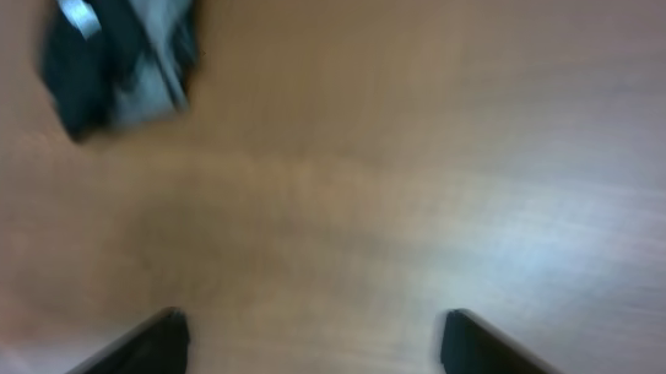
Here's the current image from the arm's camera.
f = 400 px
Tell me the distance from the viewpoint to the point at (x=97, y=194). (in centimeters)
roughly 61.1 cm
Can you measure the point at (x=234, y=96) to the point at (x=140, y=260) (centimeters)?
roughly 26.0 cm
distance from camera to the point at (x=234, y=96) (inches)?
roughly 21.0 in
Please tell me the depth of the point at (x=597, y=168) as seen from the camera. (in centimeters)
roughly 33.7 cm
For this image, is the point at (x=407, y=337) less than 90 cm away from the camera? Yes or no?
yes
